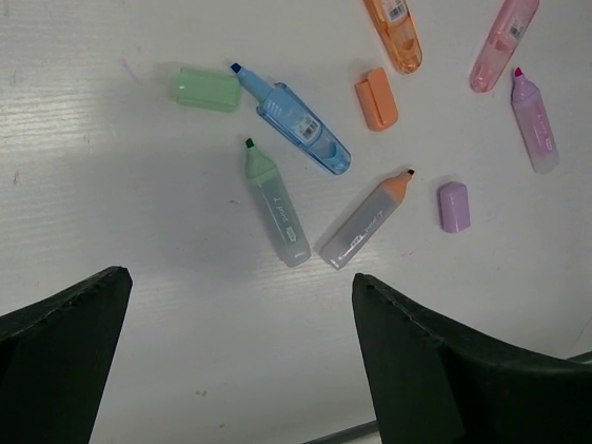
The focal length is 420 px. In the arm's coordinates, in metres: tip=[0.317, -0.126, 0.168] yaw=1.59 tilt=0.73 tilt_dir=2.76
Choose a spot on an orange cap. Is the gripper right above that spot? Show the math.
Orange cap: at (376, 98)
Spot straight below the gripper: (175, 211)
Offset right in the picture: about 0.147 m
Offset up in the picture: about 0.080 m
Picture right, in the arm's axes = (cos(yaw), sin(yaw)) = (cos(1.59), sin(1.59)) = (-0.019, 1.000)
Picture up, in the arm's axes = (-sin(yaw), cos(yaw)) = (-1.000, -0.019)
Move = offset right * picture right + offset up * picture up = 0.147 * (-0.019, 1.000) + 0.080 * (-1.000, -0.019) = (-0.083, 0.145) m
New position = tip + move = (0.317, -0.126) + (-0.083, 0.145) = (0.234, 0.019) m
Length of the move = sqrt((-0.083)^2 + 0.145^2) = 0.167 m
Lined up (within 0.02 m)? 0.167 >= 0.02, so no
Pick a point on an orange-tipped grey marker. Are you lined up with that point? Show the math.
Orange-tipped grey marker: at (366, 222)
Spot straight below the gripper: (175, 211)
Offset right in the picture: about 0.150 m
Offset up in the picture: about -0.015 m
Picture right, in the arm's axes = (cos(yaw), sin(yaw)) = (cos(1.59), sin(1.59)) = (-0.019, 1.000)
Picture up, in the arm's axes = (-sin(yaw), cos(yaw)) = (-1.000, -0.019)
Move = offset right * picture right + offset up * picture up = 0.150 * (-0.019, 1.000) + (-0.015) * (-1.000, -0.019) = (0.012, 0.150) m
New position = tip + move = (0.317, -0.126) + (0.012, 0.150) = (0.329, 0.024) m
Length of the move = sqrt(0.012^2 + 0.150^2) = 0.150 m
Lined up (within 0.02 m)? 0.150 >= 0.02, so no
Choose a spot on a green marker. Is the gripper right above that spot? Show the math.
Green marker: at (276, 204)
Spot straight below the gripper: (175, 211)
Offset right in the picture: about 0.072 m
Offset up in the picture: about 0.004 m
Picture right, in the arm's axes = (cos(yaw), sin(yaw)) = (cos(1.59), sin(1.59)) = (-0.019, 1.000)
Picture up, in the arm's axes = (-sin(yaw), cos(yaw)) = (-1.000, -0.019)
Move = offset right * picture right + offset up * picture up = 0.072 * (-0.019, 1.000) + 0.004 * (-1.000, -0.019) = (-0.005, 0.072) m
New position = tip + move = (0.317, -0.126) + (-0.005, 0.072) = (0.312, -0.054) m
Length of the move = sqrt((-0.005)^2 + 0.072^2) = 0.072 m
Lined up (within 0.02 m)? 0.072 >= 0.02, so no
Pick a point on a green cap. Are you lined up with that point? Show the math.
Green cap: at (208, 88)
Spot straight below the gripper: (175, 211)
Offset right in the picture: about 0.022 m
Offset up in the picture: about 0.083 m
Picture right, in the arm's axes = (cos(yaw), sin(yaw)) = (cos(1.59), sin(1.59)) = (-0.019, 1.000)
Picture up, in the arm's axes = (-sin(yaw), cos(yaw)) = (-1.000, -0.019)
Move = offset right * picture right + offset up * picture up = 0.022 * (-0.019, 1.000) + 0.083 * (-1.000, -0.019) = (-0.083, 0.020) m
New position = tip + move = (0.317, -0.126) + (-0.083, 0.020) = (0.234, -0.106) m
Length of the move = sqrt((-0.083)^2 + 0.020^2) = 0.085 m
Lined up (within 0.02 m)? 0.085 >= 0.02, so no
